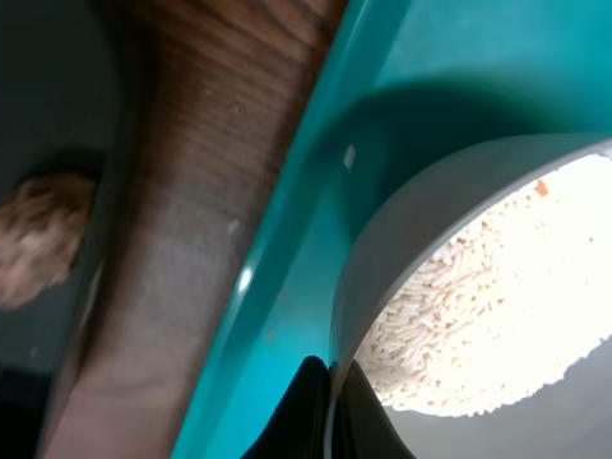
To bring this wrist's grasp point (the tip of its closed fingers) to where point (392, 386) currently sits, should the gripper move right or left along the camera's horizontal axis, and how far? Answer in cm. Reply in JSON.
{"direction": "right", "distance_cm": 2.3}

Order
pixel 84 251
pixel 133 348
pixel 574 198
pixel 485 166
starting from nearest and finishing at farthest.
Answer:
pixel 485 166 < pixel 574 198 < pixel 84 251 < pixel 133 348

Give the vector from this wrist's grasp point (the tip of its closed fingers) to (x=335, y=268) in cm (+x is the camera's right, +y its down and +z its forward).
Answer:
(0.6, -2.0, 5.6)

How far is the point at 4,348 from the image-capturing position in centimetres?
17.2

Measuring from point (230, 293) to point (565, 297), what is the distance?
4.54 inches

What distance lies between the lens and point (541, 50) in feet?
0.385

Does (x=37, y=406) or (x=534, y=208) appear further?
(x=37, y=406)

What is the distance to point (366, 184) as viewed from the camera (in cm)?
13.7

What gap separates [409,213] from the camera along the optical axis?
0.101m

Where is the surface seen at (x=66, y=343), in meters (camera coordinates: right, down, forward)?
(-0.095, 0.046, 0.170)

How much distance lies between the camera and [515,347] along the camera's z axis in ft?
0.424

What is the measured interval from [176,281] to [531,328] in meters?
0.125

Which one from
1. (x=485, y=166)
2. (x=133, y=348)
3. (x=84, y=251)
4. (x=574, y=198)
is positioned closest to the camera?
(x=485, y=166)

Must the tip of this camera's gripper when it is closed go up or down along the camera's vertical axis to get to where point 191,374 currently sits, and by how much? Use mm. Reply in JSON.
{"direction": "down", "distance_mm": 27}

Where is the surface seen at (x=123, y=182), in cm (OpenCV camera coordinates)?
(-6.0, -1.5, 14.1)

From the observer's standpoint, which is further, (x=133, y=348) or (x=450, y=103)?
(x=133, y=348)

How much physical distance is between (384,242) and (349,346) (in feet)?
0.100

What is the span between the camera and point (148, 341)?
0.171m

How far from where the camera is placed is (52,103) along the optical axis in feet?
0.422

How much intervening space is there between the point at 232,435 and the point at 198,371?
0.129ft

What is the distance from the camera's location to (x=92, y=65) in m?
0.124

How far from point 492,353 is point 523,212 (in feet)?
0.153

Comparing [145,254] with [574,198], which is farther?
[145,254]

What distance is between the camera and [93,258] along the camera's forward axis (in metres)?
0.150

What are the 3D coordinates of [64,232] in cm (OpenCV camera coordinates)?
(-6.9, 0.1, 12.3)

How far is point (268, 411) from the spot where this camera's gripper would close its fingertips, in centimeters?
10.3

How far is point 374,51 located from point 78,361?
16.7 centimetres
